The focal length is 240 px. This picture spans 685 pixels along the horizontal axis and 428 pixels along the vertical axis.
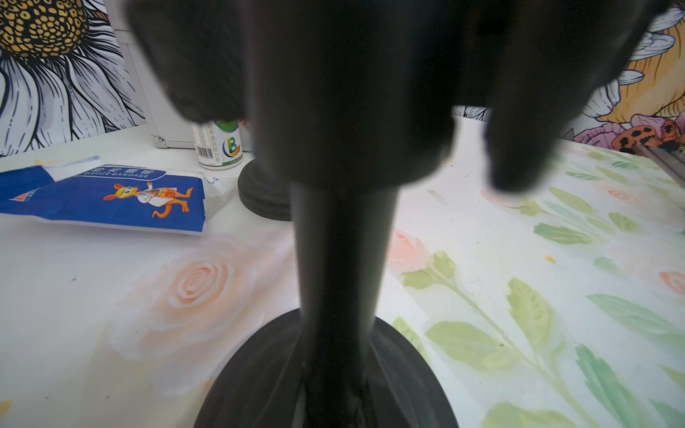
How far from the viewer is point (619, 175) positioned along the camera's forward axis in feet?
1.128

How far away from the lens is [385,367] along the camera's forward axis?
123mm

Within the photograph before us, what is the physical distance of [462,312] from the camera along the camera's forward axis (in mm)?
162

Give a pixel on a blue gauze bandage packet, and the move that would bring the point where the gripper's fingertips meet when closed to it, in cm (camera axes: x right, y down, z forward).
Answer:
(111, 196), offset (-16.8, -5.8, 8.4)

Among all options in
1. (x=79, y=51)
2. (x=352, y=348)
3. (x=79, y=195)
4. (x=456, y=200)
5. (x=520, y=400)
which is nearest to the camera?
(x=352, y=348)

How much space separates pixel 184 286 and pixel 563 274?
289 millimetres

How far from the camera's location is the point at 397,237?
0.216 m

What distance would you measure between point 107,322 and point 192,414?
0.262ft

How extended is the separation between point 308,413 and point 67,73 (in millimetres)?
498

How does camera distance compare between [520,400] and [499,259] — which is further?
[499,259]

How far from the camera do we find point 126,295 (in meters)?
0.156

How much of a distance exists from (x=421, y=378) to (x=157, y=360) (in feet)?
0.461

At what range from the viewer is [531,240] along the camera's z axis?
22.4cm

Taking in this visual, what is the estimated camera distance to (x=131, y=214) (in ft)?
0.572

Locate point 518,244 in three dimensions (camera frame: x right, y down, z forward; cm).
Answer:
(16.8, 3.2, 22.0)

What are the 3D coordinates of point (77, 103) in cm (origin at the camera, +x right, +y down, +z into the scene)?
(-37.5, -14.1, 34.8)

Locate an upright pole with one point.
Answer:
(341, 260)

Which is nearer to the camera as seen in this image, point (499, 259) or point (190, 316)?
point (190, 316)

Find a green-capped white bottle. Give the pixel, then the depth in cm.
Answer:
(218, 147), 27.1 cm

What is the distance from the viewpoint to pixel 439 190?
0.284 metres
